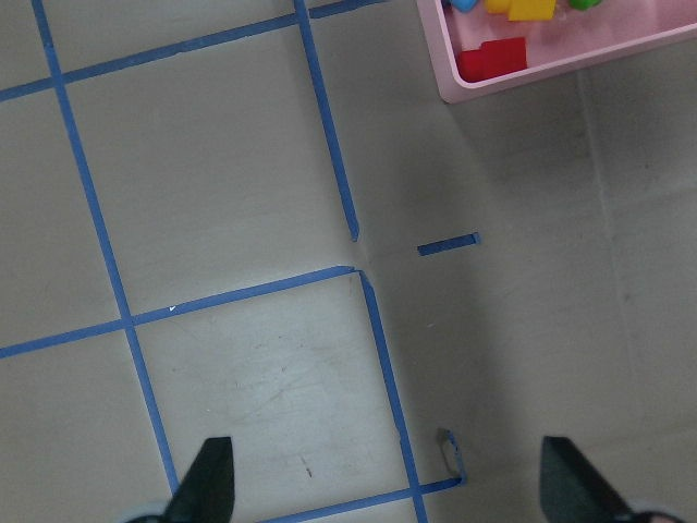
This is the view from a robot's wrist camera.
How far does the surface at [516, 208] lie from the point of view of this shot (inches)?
19.1 inches
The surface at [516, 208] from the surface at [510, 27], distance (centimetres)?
16.8 centimetres
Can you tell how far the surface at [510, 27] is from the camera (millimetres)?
467 millimetres
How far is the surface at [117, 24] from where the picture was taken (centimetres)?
46.8 centimetres
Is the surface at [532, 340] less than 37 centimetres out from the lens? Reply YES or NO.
NO
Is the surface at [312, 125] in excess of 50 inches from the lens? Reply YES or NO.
NO
